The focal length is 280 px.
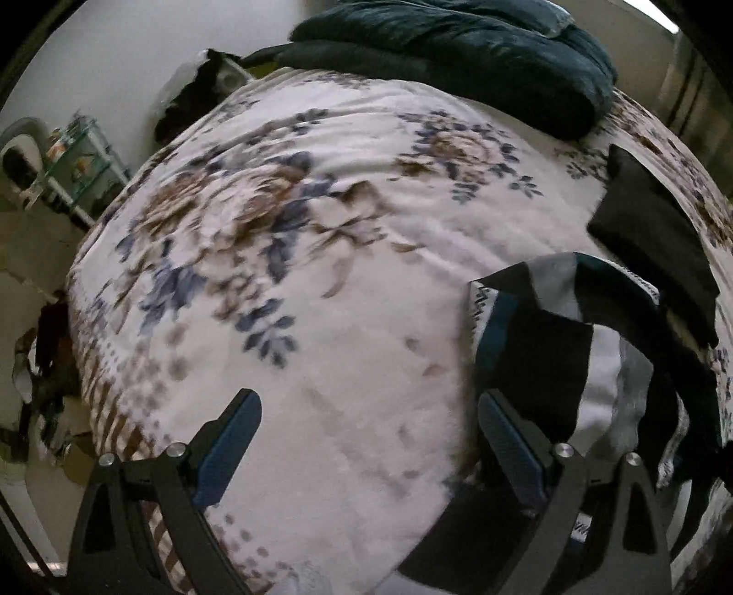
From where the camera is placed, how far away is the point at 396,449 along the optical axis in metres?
0.186

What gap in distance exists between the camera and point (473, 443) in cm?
18.1

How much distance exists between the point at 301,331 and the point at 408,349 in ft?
0.295

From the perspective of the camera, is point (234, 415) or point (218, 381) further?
point (218, 381)

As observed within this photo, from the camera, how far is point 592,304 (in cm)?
20.8

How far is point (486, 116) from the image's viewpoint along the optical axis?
35.0 cm

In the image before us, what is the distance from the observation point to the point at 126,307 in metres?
0.265

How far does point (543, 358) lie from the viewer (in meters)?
0.175

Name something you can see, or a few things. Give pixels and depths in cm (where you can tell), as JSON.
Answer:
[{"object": "bare bedspread", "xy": [321, 256], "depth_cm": 26.0}, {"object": "dark teal duvet", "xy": [458, 51]}, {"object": "shelf", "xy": [78, 160]}]

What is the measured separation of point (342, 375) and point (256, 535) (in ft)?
0.530

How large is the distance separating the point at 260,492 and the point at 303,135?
44.7 cm

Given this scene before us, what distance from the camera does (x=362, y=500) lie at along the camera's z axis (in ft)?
0.550

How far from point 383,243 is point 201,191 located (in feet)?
0.945

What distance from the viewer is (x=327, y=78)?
45.9 cm

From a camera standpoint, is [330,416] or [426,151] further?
[426,151]

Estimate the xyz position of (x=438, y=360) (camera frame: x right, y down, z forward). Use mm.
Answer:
(59, 40, 211)

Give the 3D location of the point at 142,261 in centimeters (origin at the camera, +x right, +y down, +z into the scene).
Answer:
(-30.8, -6.8, 29.4)

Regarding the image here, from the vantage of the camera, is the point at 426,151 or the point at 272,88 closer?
the point at 426,151
